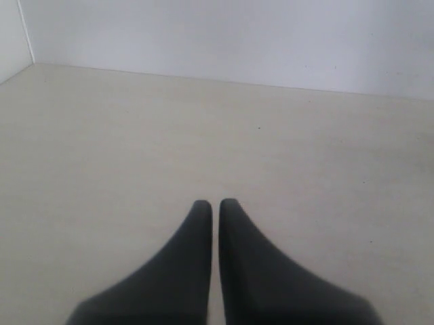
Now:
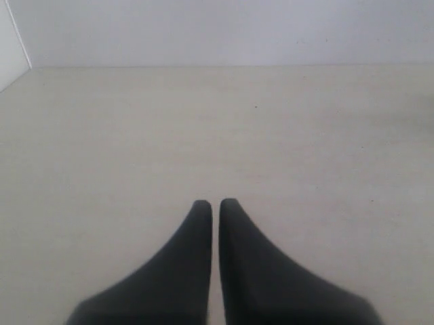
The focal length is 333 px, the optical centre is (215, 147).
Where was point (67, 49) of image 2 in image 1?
[73, 48]
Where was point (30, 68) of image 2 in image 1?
[33, 62]
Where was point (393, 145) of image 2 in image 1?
[392, 183]
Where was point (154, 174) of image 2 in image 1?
[149, 189]
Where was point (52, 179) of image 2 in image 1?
[43, 184]
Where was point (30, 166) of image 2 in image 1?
[23, 167]
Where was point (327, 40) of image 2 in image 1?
[334, 67]
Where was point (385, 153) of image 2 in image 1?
[383, 190]
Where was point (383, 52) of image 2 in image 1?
[388, 85]
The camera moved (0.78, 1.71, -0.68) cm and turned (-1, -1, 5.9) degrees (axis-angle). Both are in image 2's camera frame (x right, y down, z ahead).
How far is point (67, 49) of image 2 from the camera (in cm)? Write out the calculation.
Match in image 1: (73, 48)
Lens distortion: small
Without the rotation = (73, 48) rotated by (1, 1, -5.9) degrees = (69, 57)
Parallax in y = 57 - 49 = 8 px, too small to triangulate
Estimated depth ≈ 67.0 cm
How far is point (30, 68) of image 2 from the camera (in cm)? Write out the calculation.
Match in image 1: (33, 62)
Lens distortion: small
Without the rotation = (33, 62) rotated by (1, 1, -5.9) degrees = (32, 75)
Parallax in y = 75 - 68 = 7 px, too small to triangulate
Estimated depth ≈ 68.8 cm
